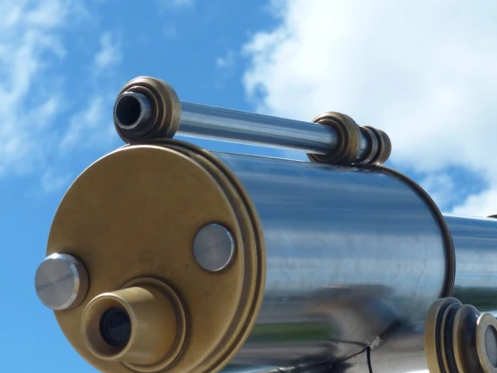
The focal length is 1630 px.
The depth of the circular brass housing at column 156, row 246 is 47.2 inches.
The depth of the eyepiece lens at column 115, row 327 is 46.3 inches.
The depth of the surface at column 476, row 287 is 56.7 inches.
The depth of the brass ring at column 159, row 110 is 49.1 inches.
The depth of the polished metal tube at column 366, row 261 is 50.0 inches.
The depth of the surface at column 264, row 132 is 52.4 inches.
